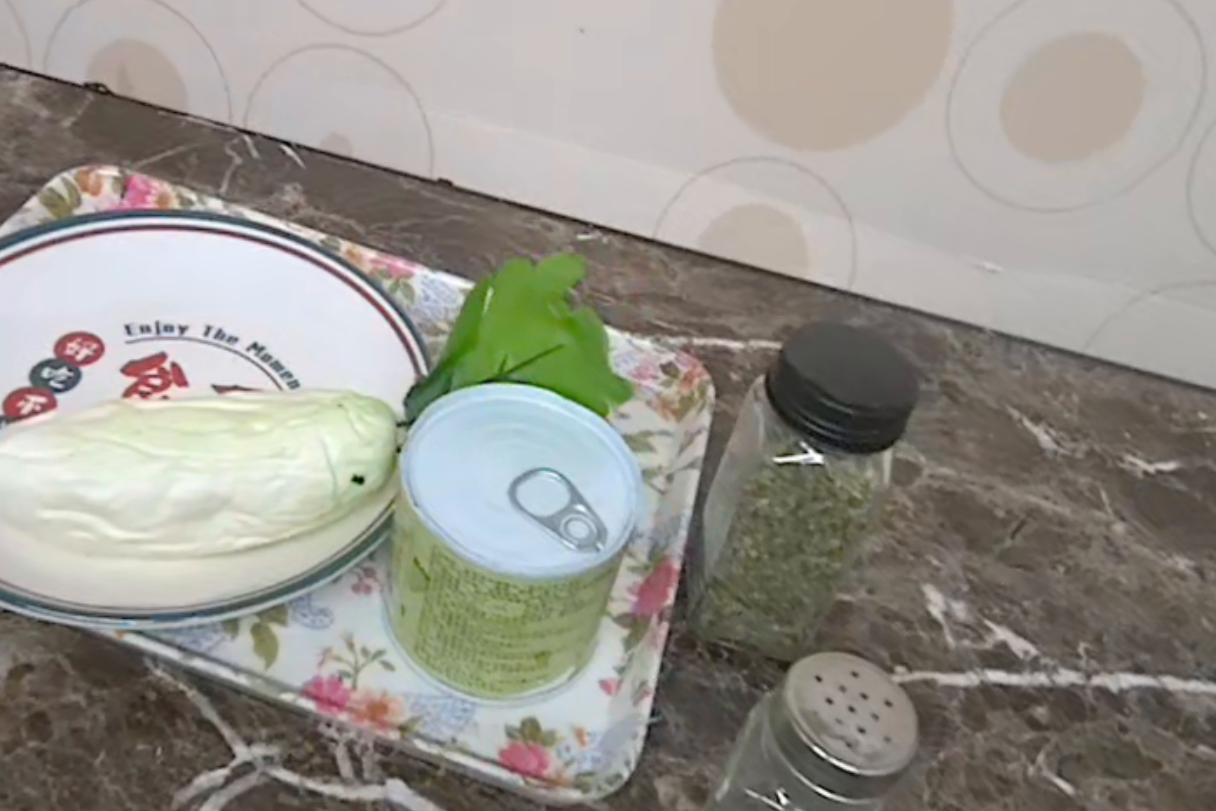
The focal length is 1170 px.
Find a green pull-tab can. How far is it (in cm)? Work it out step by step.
Pixel: (515, 545)
Endpoints: (391, 526), (619, 559)
Apparent size = √((619 − 391)² + (559 − 526)²) = 230 px
True size ≈ 6.7 cm
Distance = focal length × true size / apparent size = 1170 × 6.7 / 230 = 34.1 cm
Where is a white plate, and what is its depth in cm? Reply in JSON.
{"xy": [88, 309], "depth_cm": 45.8}
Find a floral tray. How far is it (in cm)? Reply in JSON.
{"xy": [594, 763], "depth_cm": 35.8}
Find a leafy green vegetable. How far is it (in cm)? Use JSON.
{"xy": [524, 332], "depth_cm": 37.2}
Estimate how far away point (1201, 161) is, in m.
0.532
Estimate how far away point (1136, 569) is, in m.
0.463
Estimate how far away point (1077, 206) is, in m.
0.558
